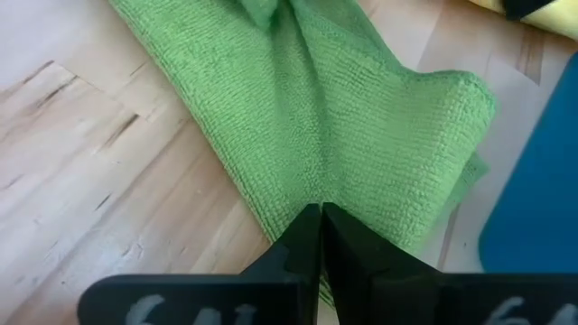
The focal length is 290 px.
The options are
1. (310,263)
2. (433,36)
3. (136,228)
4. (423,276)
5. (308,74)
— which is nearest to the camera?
(423,276)

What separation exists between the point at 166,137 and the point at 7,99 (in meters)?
0.052

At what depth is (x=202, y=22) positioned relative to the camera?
121mm

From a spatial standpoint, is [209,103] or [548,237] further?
[548,237]

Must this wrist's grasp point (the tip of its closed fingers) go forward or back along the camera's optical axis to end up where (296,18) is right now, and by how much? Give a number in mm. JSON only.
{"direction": "forward", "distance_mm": 26}

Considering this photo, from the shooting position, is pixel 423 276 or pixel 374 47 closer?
pixel 423 276

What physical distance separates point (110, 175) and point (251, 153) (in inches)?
1.93

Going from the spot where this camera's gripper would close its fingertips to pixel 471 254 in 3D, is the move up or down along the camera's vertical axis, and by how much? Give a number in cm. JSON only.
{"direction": "down", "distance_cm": 2.2}

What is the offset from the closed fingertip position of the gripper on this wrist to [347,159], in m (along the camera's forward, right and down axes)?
(0.007, 0.012, -0.021)

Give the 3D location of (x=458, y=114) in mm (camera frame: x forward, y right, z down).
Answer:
(103, 59, -18)

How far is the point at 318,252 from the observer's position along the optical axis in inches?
2.98

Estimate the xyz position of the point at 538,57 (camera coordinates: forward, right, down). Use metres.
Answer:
(0.217, 0.186, -0.081)

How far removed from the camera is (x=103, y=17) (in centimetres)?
11.9

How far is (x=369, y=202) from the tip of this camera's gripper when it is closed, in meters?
0.020

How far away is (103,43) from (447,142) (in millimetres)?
137

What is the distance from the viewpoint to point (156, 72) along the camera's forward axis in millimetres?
117

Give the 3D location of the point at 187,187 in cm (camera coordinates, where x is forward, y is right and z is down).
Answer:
(10.5, -3.8, 0.8)

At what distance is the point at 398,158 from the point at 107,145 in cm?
10.6

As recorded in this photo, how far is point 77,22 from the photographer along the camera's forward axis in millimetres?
116

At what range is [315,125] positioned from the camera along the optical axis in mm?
122

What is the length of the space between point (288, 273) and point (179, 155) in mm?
70

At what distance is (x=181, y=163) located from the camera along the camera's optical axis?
0.108 metres

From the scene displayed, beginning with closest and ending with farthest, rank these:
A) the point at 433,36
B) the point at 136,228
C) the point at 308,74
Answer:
the point at 136,228, the point at 308,74, the point at 433,36

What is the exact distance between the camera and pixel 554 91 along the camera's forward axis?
205mm

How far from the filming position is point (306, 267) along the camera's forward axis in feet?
0.199

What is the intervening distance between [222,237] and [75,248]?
0.146 feet

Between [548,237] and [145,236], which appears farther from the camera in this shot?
[548,237]
